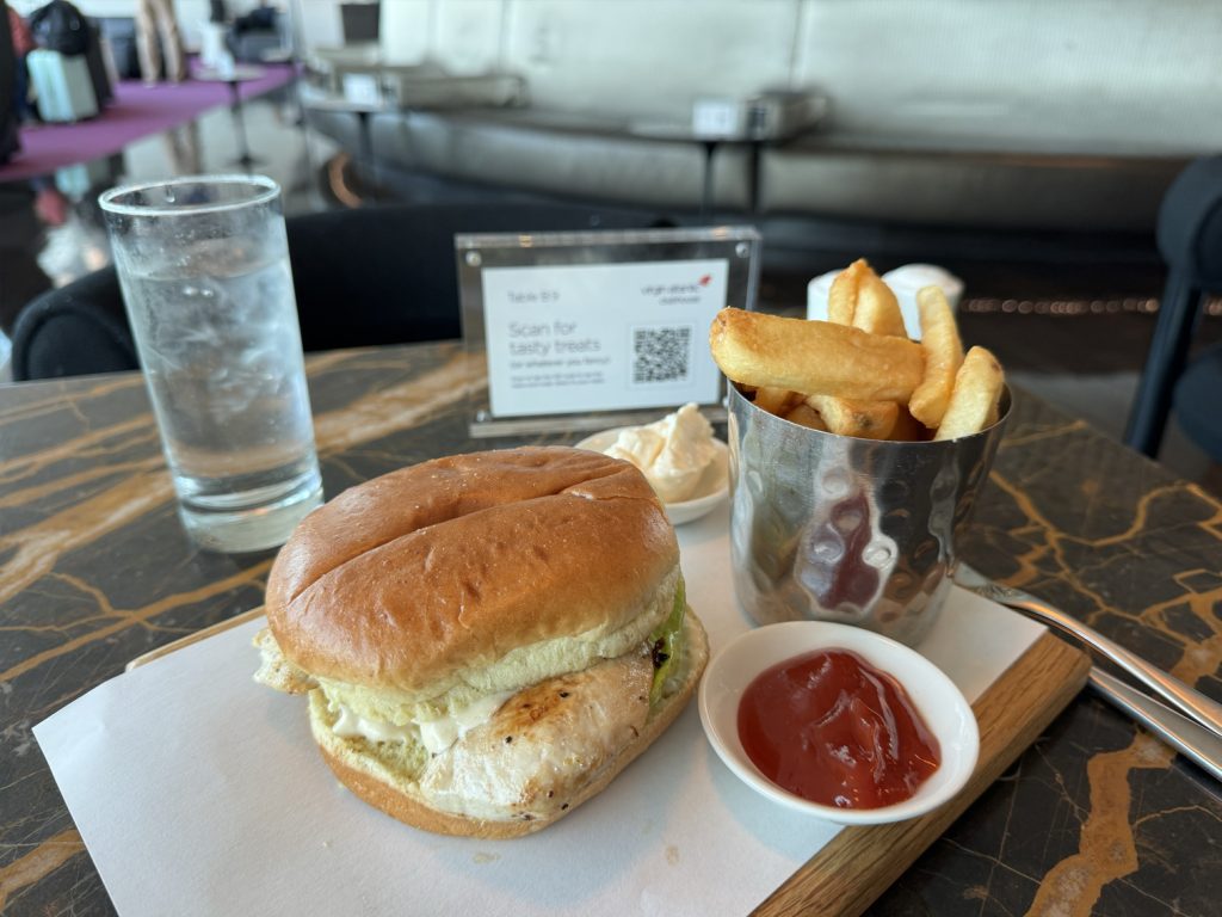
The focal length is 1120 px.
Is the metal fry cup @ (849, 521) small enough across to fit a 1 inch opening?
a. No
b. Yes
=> a
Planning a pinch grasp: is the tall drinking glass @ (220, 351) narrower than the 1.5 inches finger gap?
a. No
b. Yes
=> a
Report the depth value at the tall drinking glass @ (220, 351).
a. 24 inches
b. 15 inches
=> b
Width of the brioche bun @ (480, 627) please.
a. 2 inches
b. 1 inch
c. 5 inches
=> c
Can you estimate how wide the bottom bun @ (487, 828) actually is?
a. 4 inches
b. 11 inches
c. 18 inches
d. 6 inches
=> a
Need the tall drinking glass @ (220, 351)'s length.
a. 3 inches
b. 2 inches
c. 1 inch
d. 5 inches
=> d
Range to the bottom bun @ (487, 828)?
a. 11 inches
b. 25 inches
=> a
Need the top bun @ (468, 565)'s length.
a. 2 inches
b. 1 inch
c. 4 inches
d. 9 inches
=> c
